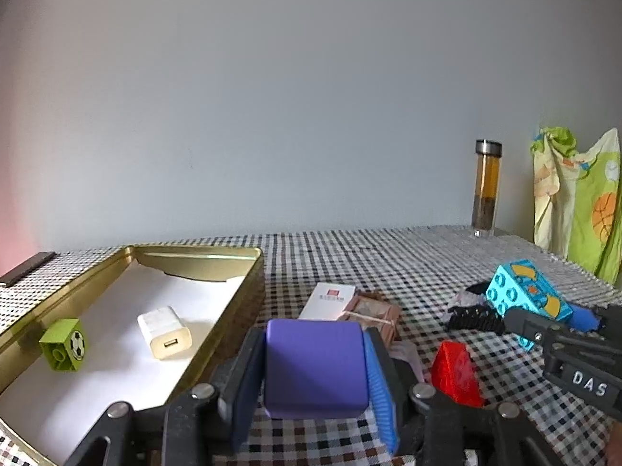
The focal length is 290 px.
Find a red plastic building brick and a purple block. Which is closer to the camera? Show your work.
Red plastic building brick: pixel (453, 376), depth: about 16.0 cm
Purple block: pixel (315, 361), depth: about 10.2 cm
Depths: 10.2 < 16.0
Closer to the camera: purple block
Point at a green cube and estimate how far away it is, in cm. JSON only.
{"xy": [68, 348], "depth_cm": 16.6}
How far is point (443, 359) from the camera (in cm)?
18.3
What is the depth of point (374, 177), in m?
0.557
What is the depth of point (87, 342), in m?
0.206
